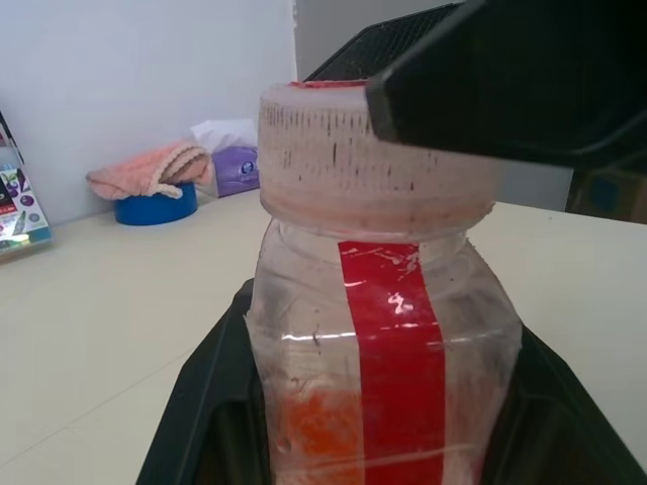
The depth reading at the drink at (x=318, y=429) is 6.0cm.
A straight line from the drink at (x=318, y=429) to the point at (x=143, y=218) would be 55.6cm long.
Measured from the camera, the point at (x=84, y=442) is 22.6cm away.
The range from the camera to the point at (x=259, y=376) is 6.1cm.
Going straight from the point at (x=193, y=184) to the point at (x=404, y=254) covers 58.6cm.
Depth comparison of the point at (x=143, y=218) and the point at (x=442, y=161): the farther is the point at (x=143, y=218).
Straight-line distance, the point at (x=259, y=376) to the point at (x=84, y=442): 22.8cm.
